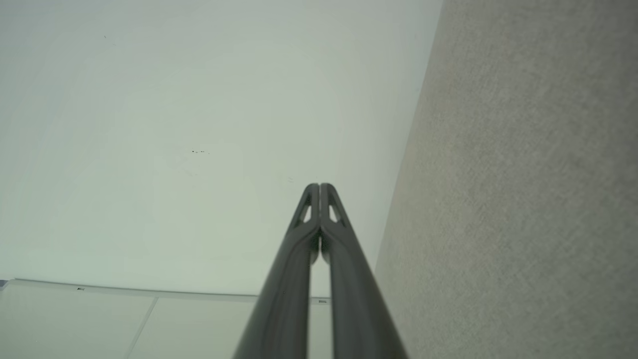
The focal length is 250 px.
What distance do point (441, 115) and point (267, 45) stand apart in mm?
406

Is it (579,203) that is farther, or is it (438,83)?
(438,83)

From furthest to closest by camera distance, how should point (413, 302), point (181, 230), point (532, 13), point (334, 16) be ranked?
point (181, 230)
point (334, 16)
point (413, 302)
point (532, 13)

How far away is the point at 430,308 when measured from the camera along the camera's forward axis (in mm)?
286

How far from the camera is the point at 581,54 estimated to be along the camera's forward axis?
0.393ft

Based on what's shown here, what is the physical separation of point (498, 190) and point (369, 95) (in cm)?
43.8

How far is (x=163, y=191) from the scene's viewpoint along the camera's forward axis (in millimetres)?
740

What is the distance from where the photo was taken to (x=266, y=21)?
490 millimetres

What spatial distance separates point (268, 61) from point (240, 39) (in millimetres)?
71

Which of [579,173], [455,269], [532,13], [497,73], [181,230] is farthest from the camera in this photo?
[181,230]

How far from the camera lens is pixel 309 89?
56.8 centimetres

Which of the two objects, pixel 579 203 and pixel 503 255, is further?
pixel 503 255

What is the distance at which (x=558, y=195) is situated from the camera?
134mm

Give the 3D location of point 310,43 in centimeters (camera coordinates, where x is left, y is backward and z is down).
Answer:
(1.6, -51.1, -28.1)

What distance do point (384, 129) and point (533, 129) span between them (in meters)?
0.477

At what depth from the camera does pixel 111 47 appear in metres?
0.508

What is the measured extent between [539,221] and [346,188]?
1.930 feet

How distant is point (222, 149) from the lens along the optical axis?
0.671 m

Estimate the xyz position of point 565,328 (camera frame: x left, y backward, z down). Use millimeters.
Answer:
(-140, -128, 86)

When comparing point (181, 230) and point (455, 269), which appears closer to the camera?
point (455, 269)

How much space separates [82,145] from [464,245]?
87.8 cm

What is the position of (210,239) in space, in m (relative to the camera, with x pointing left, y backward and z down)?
(0.362, -0.815, 0.210)

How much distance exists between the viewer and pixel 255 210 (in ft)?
2.607
